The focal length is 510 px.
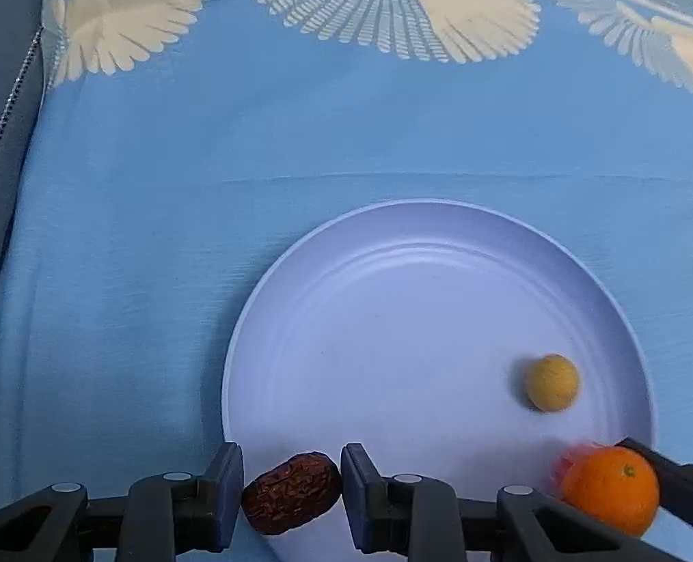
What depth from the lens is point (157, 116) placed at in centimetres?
30.1

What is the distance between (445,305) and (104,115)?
0.246 m

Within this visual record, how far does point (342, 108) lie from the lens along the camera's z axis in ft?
1.041

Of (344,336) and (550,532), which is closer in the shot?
(550,532)

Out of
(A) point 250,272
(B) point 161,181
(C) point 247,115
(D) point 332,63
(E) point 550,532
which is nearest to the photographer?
(E) point 550,532

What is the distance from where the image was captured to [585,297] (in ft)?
0.787

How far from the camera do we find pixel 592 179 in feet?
1.024

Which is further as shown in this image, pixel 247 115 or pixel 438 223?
pixel 247 115

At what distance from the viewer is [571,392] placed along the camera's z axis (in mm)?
213

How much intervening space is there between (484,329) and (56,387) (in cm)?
20.3

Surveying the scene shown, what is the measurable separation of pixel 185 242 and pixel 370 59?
197 mm

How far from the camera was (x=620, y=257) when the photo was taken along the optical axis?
0.282 meters

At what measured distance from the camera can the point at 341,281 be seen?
0.779 feet

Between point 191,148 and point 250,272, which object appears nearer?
point 250,272

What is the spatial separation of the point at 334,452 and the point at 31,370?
14.4cm

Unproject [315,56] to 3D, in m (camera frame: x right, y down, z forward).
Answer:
(-0.019, -0.163, 0.343)

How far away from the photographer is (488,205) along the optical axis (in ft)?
0.949

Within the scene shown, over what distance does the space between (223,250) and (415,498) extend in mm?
186

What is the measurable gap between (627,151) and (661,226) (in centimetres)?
6.7

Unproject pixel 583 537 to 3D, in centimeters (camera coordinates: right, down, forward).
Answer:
(4.4, 4.4, 7.5)

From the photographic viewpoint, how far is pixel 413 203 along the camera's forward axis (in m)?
0.247

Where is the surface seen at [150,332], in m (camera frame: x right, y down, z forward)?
(-0.092, 0.023, 0.224)

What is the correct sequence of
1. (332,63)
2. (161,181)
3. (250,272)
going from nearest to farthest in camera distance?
1. (250,272)
2. (161,181)
3. (332,63)
